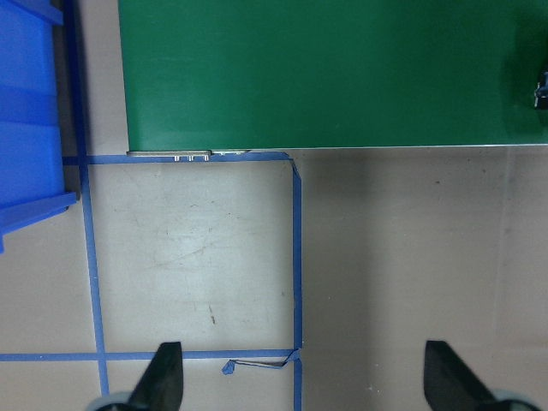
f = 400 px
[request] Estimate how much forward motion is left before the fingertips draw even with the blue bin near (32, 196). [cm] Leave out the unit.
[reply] 23.0
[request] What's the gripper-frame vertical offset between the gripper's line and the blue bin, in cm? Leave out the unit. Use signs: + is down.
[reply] -4.2
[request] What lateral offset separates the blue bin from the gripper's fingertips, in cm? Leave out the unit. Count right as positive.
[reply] -25.1
